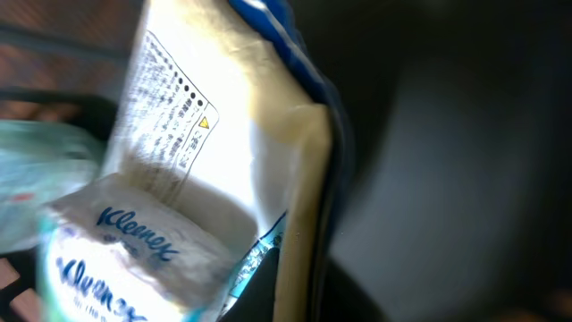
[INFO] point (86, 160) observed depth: 16.2 cm
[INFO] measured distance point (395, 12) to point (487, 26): 4.2 cm
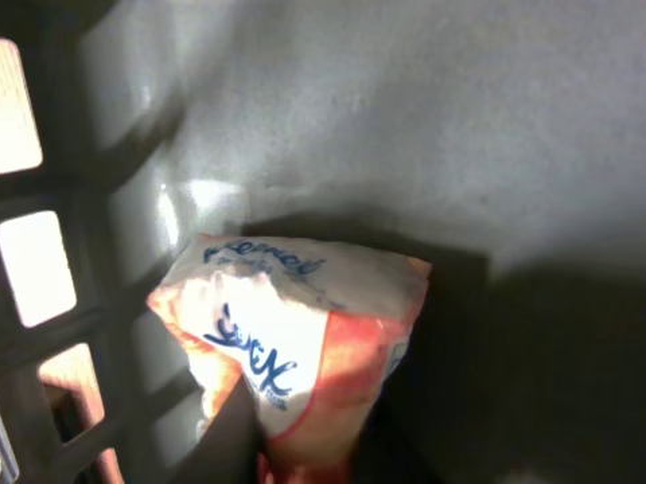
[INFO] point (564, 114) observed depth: 6.5 cm
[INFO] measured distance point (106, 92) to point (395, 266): 7.5 cm
